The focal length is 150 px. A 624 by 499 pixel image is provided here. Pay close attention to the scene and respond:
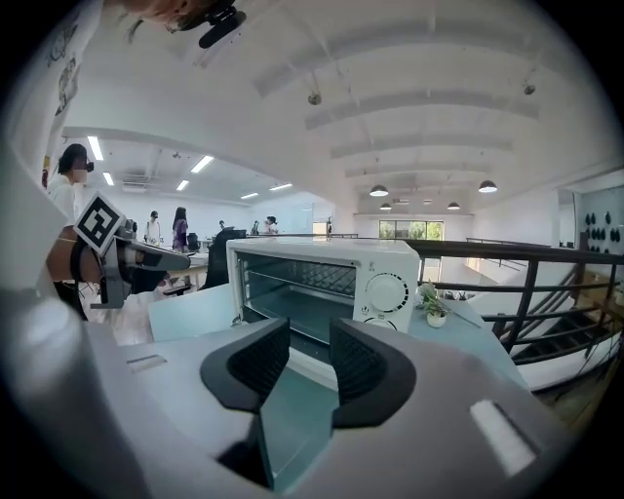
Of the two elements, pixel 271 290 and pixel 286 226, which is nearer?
pixel 271 290

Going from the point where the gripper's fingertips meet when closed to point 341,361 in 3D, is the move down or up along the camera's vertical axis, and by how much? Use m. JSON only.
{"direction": "down", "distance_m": 0.021}

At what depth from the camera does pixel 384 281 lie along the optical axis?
0.169 metres

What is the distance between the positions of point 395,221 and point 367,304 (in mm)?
5962

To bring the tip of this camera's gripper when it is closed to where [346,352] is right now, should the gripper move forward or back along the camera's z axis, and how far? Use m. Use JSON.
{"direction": "back", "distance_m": 0.031}

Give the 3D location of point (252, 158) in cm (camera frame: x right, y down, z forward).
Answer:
(-101.0, -150.1, 219.1)

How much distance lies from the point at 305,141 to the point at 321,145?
0.551 metres

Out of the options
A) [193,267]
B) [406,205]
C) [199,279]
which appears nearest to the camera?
[193,267]

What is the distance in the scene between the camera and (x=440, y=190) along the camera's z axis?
4.199 m

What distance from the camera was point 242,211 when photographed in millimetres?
5613

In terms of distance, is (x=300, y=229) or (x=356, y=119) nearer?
(x=356, y=119)

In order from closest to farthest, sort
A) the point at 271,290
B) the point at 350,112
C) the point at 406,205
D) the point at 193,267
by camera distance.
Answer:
the point at 271,290
the point at 193,267
the point at 350,112
the point at 406,205

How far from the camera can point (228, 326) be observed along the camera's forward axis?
1.303 ft

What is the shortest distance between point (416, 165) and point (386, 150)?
1235 millimetres

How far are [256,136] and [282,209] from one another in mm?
3437

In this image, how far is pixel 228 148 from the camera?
1.822 metres

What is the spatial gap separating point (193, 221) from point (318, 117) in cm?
507.4

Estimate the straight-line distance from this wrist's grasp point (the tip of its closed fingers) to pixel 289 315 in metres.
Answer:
0.312

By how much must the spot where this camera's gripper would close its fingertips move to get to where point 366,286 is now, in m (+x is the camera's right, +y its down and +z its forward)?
(0.080, 0.000, 0.080)

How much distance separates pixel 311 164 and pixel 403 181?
3.362m

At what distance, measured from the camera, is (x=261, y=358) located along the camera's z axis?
68mm

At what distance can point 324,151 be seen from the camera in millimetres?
3746

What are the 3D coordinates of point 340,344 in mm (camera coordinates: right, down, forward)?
(19, 63, 82)

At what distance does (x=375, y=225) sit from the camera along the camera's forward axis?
546.6cm

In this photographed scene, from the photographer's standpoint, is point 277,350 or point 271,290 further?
point 271,290

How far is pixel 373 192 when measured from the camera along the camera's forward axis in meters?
3.547

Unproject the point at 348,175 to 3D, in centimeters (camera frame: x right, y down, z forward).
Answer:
(125.9, -237.9, 460.8)
